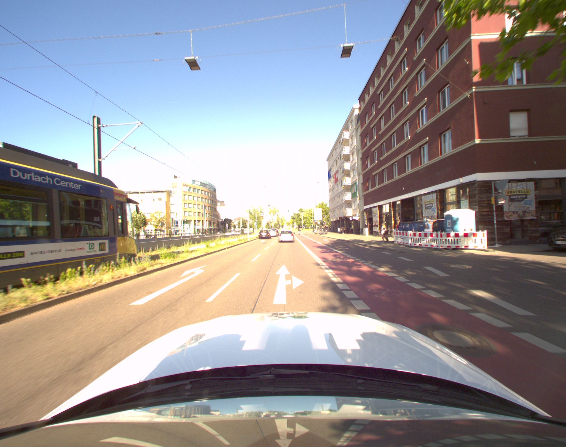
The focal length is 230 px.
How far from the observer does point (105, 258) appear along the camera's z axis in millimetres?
7508

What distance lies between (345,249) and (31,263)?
14.9m

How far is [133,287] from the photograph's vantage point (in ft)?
19.4

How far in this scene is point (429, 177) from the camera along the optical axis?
18.0 m

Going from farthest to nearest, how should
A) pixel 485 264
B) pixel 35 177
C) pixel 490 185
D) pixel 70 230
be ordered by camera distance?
pixel 490 185 > pixel 485 264 > pixel 70 230 > pixel 35 177

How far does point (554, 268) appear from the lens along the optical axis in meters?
7.05

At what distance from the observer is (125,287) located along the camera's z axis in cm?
601

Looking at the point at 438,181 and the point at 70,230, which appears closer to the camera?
the point at 70,230

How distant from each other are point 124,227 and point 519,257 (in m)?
16.0

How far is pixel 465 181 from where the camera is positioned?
14318mm

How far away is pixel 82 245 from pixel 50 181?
1832mm

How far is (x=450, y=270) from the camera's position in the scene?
7.43 metres

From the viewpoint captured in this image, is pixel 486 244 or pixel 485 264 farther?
pixel 486 244

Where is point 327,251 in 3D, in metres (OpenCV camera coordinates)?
(2.90, 1.82, 14.59)

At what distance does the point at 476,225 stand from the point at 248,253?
14005 mm

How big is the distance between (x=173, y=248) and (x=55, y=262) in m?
11.6

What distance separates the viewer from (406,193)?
847 inches

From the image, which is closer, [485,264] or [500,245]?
[485,264]

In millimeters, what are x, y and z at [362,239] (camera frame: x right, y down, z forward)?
(8757, 1802, 24799)

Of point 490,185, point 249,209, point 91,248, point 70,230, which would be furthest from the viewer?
point 249,209

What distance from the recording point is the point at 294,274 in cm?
741

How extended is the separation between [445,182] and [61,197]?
2080 cm

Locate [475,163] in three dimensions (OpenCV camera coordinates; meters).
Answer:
(11.61, -3.56, 13.45)
